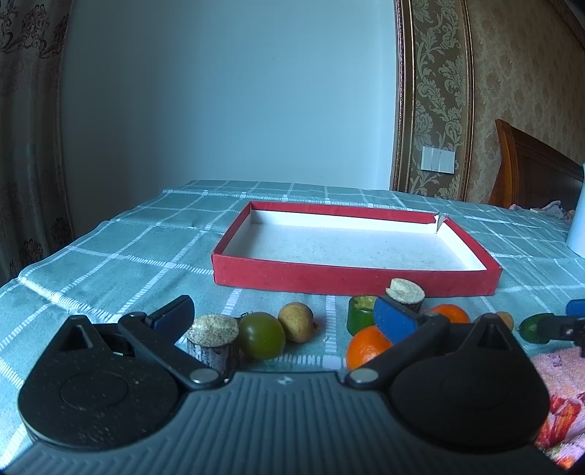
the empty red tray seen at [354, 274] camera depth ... 238 mm
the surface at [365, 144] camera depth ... 929 mm
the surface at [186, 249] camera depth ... 336 mm
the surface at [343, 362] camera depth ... 176 mm
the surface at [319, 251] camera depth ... 339 mm
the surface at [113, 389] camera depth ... 47 mm
